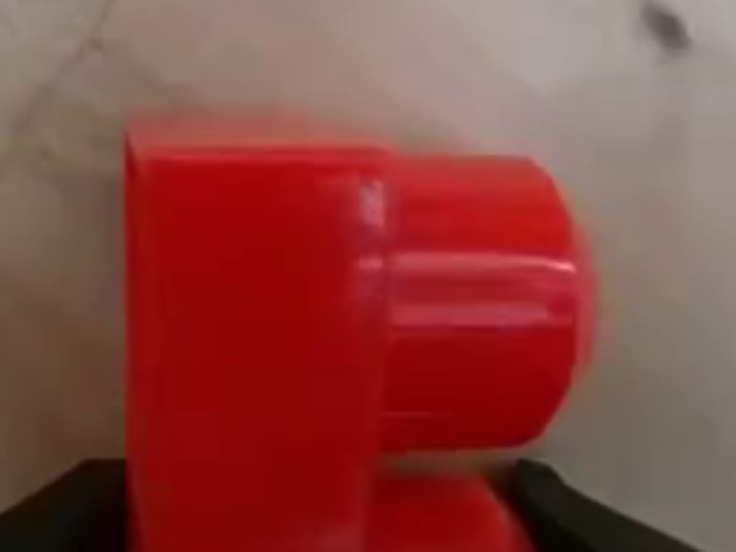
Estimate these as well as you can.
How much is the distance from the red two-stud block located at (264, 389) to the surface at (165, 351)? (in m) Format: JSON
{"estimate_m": 0.009}
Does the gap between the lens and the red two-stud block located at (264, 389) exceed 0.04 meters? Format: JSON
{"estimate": true}
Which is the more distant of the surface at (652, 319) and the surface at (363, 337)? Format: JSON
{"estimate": "surface at (652, 319)"}
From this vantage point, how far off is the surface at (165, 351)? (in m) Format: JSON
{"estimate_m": 0.072}
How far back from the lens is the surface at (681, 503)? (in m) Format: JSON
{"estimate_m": 0.106}
